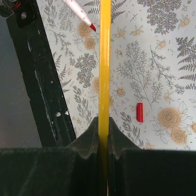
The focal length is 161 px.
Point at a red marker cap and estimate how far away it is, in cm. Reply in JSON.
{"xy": [140, 113], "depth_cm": 34.8}
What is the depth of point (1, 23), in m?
0.505
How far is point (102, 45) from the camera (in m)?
0.090
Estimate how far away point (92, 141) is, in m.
0.088
